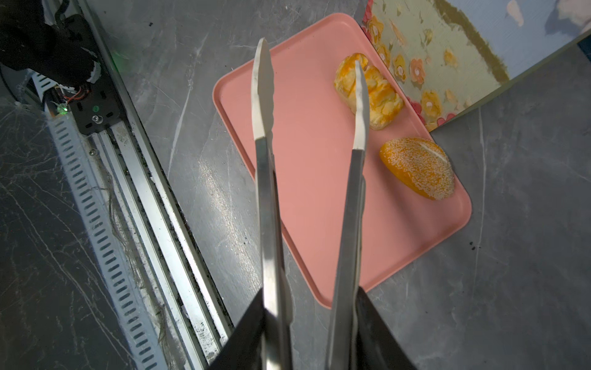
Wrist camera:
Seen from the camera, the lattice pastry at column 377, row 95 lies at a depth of thirty centimetres.
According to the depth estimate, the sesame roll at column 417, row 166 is twenty-eight centimetres from the camera.
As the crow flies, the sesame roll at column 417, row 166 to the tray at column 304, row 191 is sixteen centimetres.
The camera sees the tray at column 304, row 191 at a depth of thirty-three centimetres.
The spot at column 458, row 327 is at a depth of thirty centimetres.
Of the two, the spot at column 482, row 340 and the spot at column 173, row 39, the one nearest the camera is the spot at column 482, row 340.
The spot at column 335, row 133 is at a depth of thirty-four centimetres.
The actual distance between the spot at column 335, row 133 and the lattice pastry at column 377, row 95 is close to eight centimetres.
